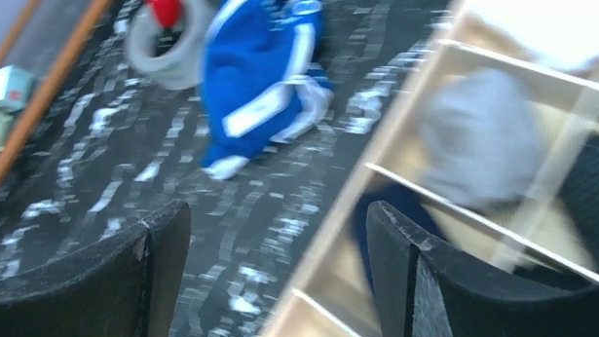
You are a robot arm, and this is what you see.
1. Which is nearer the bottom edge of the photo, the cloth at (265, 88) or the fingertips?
The fingertips are closer to the bottom edge than the cloth at (265, 88).
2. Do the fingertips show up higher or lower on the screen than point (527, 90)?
In the camera image, the fingertips appear lower than point (527, 90).
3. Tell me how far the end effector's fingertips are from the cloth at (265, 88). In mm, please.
256mm away.
